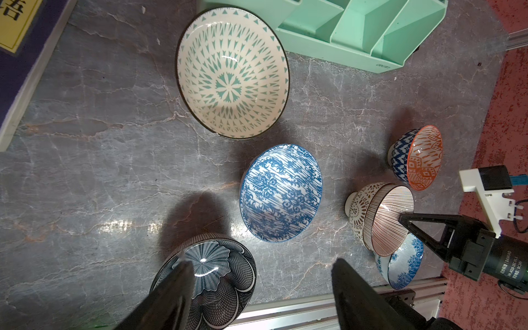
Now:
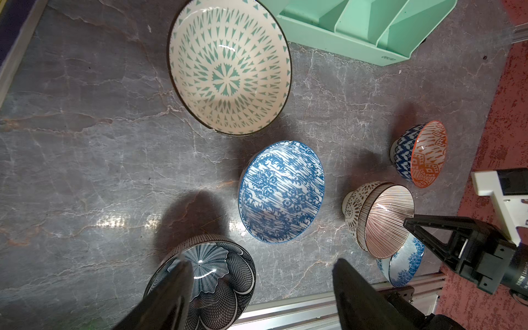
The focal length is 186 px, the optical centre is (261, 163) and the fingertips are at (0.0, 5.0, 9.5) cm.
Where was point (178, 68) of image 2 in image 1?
[184, 78]
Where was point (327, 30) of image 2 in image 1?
[323, 41]
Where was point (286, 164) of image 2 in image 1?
[285, 167]
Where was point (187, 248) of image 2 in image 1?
[190, 246]
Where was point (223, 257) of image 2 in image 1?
[225, 256]
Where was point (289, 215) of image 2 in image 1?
[288, 216]
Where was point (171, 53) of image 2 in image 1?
[179, 64]
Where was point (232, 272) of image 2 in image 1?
[234, 271]
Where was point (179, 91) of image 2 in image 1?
[185, 99]
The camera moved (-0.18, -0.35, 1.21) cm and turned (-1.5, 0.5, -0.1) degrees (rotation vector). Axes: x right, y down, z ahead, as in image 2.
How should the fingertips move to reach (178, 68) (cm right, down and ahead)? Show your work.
Match in image 1: (184, 78)
Lens distortion: small
Without the rotation = (184, 78) rotated by (1.5, -0.5, 0.1) degrees = (181, 72)
Shift in y = 72 - 68 = 4 px, too small to triangulate
Depth by eye ≈ 15.8 cm
Right of the camera ≈ -7.1 cm
Down from the camera ≈ -7.6 cm
From the fingertips = (right, down, depth) - fingertips = (-7.1, -7.6, 15.8) - (0.0, 5.0, 9.5) = (-7.1, -12.6, 6.3) cm
Would the fingertips close on that exact spot? no
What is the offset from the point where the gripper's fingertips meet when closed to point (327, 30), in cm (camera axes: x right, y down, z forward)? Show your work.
Match in image 1: (323, 41)
Lens distortion: small
Without the rotation = (323, 41) rotated by (1.5, -0.5, 0.1) degrees = (323, 34)
Shift in x = 323 - 327 = -4 px, too small to triangulate
Depth by eye ≈ 23.0 cm
Right of the camera ≈ 8.1 cm
Down from the camera ≈ -15.5 cm
From the fingertips = (right, down, depth) - fingertips = (8.1, -15.5, 23.0) - (0.0, 5.0, 9.5) = (8.1, -20.5, 13.5) cm
Would the fingertips close on that exact spot? no
